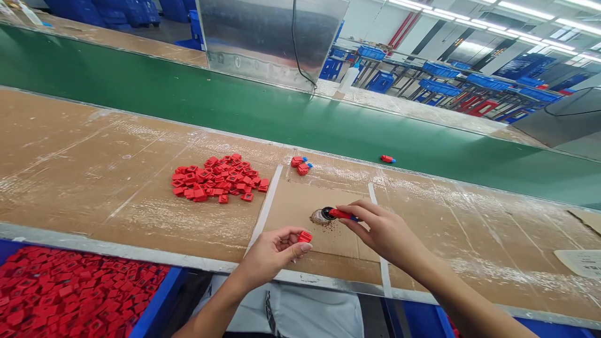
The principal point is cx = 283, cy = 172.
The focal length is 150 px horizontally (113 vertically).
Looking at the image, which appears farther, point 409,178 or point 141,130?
point 409,178

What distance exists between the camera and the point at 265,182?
0.361 m

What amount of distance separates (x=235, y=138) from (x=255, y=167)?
0.519ft

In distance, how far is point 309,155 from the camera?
1.566 feet

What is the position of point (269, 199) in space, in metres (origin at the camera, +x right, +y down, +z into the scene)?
(-0.032, 0.083, 0.345)

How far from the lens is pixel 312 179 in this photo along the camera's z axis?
1.354ft

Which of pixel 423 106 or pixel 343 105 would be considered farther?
pixel 423 106

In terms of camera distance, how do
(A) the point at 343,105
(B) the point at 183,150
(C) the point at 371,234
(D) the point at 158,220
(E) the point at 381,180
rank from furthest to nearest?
1. (A) the point at 343,105
2. (E) the point at 381,180
3. (B) the point at 183,150
4. (D) the point at 158,220
5. (C) the point at 371,234

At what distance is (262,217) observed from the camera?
0.315 meters

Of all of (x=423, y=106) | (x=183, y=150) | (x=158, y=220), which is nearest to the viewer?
(x=158, y=220)

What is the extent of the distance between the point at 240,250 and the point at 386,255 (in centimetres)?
23.1

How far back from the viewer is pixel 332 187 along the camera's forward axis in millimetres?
403

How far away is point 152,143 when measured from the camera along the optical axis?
40.1cm

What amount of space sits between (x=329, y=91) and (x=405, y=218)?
1040 millimetres

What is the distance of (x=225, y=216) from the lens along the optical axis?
30.7 cm

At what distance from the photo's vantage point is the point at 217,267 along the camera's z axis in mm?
251

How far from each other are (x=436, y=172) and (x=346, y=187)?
54.1cm

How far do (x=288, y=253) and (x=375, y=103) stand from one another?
119.3cm

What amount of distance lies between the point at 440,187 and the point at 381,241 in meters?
0.494

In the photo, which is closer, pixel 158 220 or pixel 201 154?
pixel 158 220

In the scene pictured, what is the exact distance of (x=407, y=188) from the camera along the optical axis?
46.5cm

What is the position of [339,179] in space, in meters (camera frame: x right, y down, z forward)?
(0.160, 0.029, 0.431)

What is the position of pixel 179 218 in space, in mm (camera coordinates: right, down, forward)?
(-202, 119, 290)
